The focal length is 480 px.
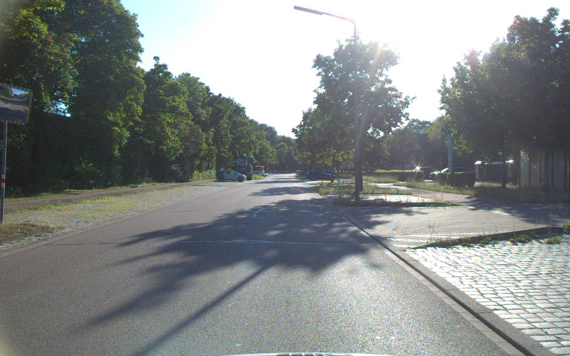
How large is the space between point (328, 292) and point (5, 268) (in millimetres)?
5475

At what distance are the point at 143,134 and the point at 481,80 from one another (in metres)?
30.5

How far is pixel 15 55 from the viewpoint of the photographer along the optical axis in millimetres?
18739

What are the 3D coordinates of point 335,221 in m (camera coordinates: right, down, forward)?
(1.39, 1.34, 14.52)

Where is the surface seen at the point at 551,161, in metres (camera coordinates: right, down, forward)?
(16.97, -0.87, 31.09)

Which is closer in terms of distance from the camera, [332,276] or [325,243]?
[332,276]

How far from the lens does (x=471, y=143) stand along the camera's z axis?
3745 cm

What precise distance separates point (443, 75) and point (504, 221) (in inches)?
1227

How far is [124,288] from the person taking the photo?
247 inches

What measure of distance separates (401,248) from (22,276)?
658 cm

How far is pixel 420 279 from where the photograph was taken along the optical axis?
694cm

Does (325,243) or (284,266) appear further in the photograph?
(325,243)

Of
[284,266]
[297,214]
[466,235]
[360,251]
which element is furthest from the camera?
[297,214]

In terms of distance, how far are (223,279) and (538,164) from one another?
3201cm

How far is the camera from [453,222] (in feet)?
43.7

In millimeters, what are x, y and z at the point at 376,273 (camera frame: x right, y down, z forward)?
(1301, 1404, 7171)

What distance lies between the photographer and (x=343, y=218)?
1553 centimetres

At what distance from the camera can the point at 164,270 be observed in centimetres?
731

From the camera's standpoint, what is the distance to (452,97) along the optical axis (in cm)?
3419

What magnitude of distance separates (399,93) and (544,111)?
9.51m

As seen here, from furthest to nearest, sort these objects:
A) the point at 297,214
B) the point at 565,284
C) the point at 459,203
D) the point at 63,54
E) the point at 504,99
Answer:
the point at 504,99
the point at 63,54
the point at 459,203
the point at 297,214
the point at 565,284

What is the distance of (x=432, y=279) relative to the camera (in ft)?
22.4

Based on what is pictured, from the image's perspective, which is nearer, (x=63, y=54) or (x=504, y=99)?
(x=63, y=54)
